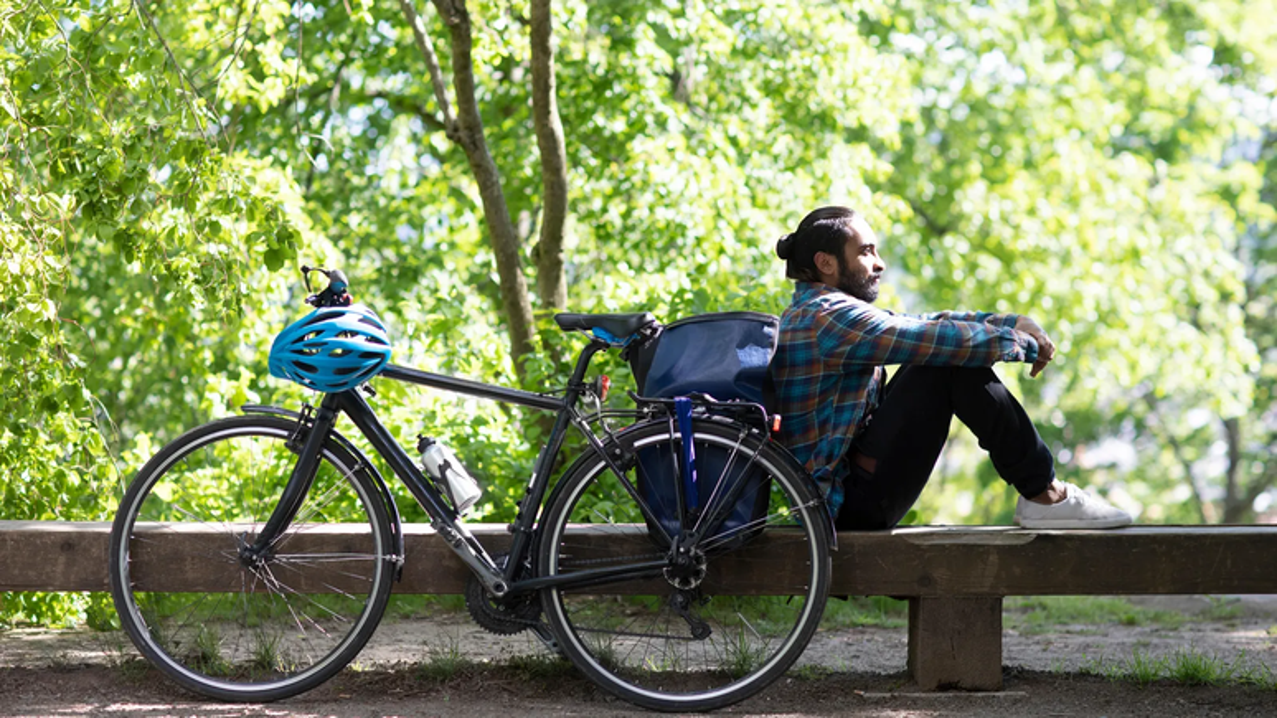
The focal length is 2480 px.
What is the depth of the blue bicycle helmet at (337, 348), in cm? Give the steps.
Opposite edges: (270, 349), (392, 349)
True span ≈ 33.0 cm
Apparent span = 392 − 270 = 122 px
Depth = focal length × true span ÷ apparent span = 2480 × 33.0 ÷ 122 = 670.8 cm
